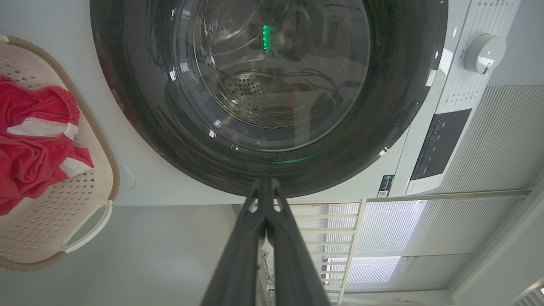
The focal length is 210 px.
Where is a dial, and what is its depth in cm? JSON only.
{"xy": [484, 53], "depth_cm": 30.1}
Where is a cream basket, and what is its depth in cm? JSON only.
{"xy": [64, 203], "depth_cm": 38.0}
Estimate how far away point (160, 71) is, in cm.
31.5
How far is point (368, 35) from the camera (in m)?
0.30
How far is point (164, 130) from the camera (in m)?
0.36
